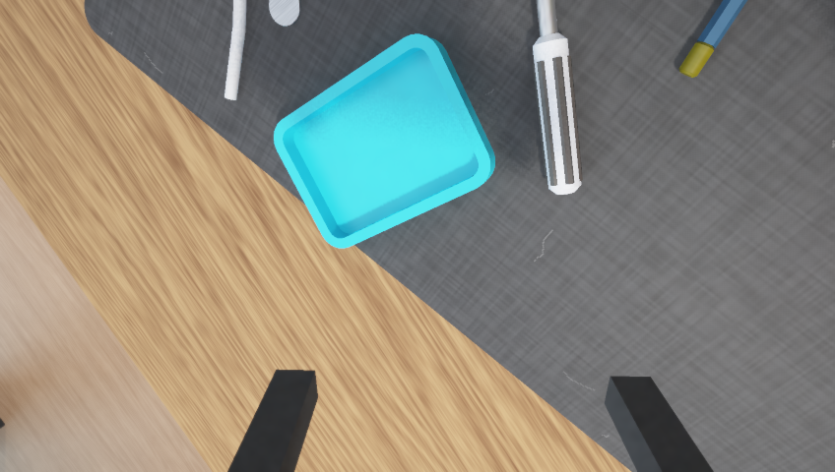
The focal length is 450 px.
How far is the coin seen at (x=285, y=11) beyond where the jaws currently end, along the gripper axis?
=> 16.0 centimetres
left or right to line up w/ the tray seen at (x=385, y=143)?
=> Left
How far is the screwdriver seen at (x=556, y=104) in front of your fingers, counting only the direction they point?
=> 10.0 centimetres
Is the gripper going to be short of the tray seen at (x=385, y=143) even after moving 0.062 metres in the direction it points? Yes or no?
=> Yes
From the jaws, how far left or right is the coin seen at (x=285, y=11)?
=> 8.7 centimetres left
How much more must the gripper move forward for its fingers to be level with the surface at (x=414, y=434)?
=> 11.6 centimetres
